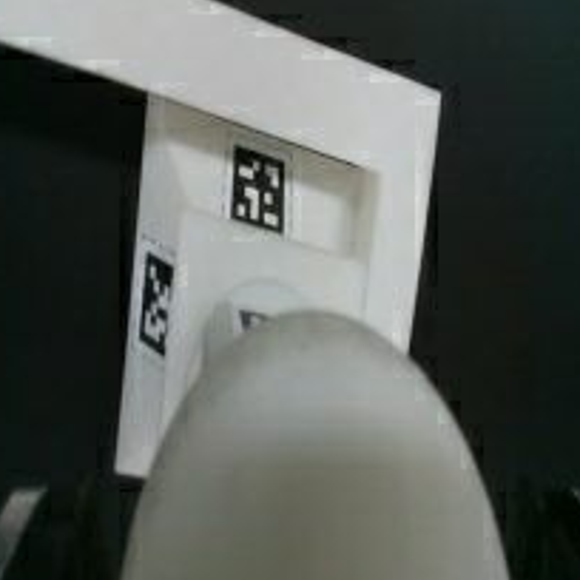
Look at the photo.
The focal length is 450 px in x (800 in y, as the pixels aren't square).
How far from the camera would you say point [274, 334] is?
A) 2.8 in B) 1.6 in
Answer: A)
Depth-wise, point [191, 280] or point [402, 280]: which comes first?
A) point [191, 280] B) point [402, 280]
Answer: A)
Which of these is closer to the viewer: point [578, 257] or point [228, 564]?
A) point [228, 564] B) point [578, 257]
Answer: A)
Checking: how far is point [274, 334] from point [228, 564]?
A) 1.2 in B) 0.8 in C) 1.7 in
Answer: B)
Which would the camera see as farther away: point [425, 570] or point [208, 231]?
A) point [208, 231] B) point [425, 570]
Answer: A)
